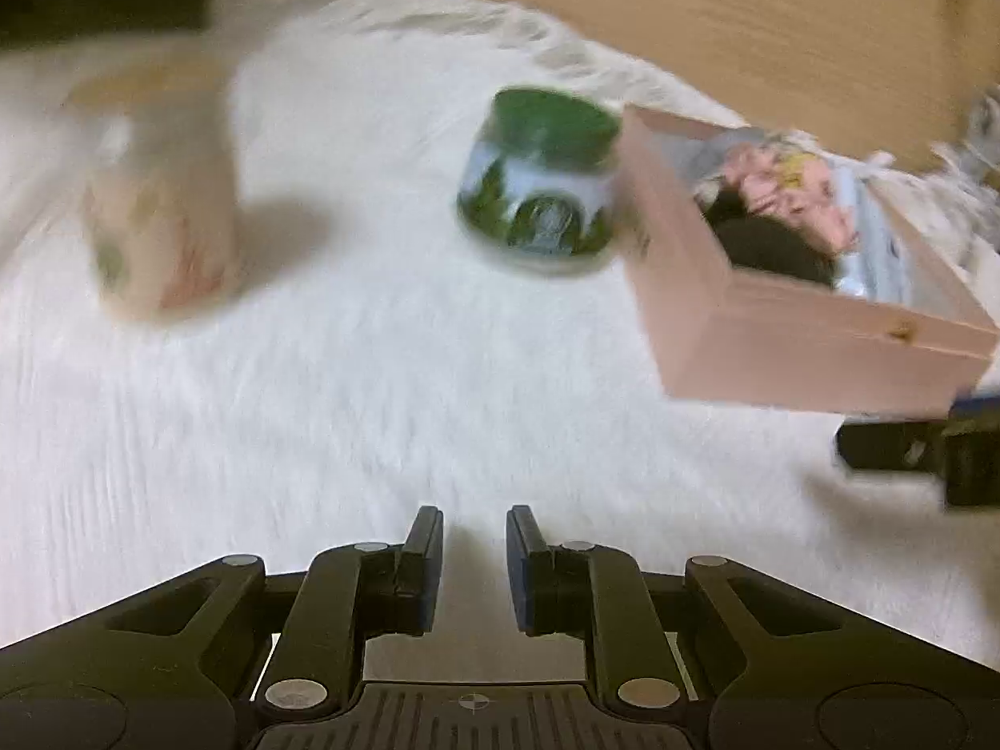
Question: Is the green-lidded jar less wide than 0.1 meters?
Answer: yes

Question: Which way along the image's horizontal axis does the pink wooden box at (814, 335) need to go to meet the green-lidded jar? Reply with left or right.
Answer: left

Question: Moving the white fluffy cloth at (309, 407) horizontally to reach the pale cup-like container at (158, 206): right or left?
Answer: left

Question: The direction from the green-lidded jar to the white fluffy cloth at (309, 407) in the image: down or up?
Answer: down

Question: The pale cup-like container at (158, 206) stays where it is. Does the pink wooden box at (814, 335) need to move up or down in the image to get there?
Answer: up

